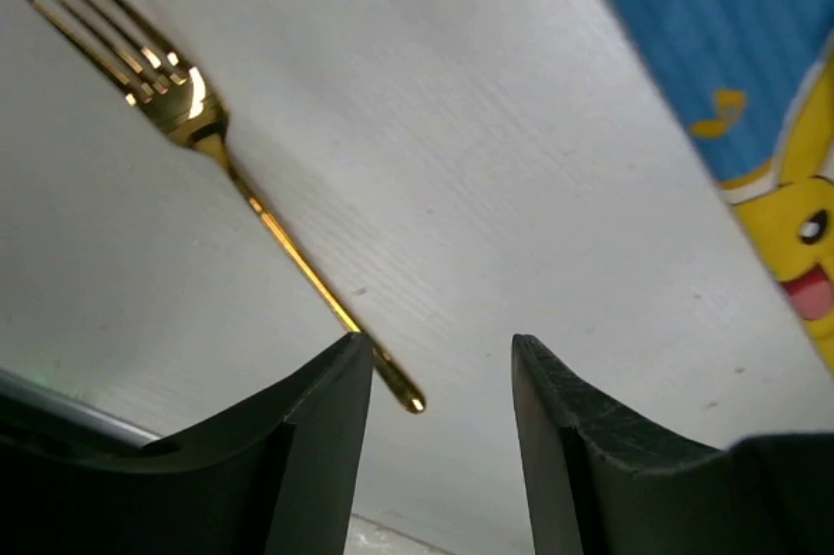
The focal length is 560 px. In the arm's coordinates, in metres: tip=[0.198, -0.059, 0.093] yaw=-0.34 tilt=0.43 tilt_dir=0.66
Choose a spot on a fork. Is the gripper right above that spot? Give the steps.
Fork: pixel (157, 78)
Spot straight below the gripper: (394, 224)
Gap right in the picture ≈ -0.070 m
Gap up in the picture ≈ 0.058 m
Picture right, in the arm's axes = (cos(yaw), sin(yaw)) = (cos(-0.34), sin(-0.34)) = (0.943, -0.333)
Picture up, in the arm's axes = (-sin(yaw), cos(yaw)) = (0.333, 0.943)
Move = gap right · picture right + gap up · picture up = -0.070 · (0.943, -0.333) + 0.058 · (0.333, 0.943) = (-0.047, 0.078) m
New position = tip + move = (0.198, -0.059) + (-0.047, 0.078) = (0.151, 0.019) m
Length of the move = √((-0.047)² + 0.078²) = 0.091 m
Lined up (within 0.02 m)? 0.091 ≥ 0.02, so no
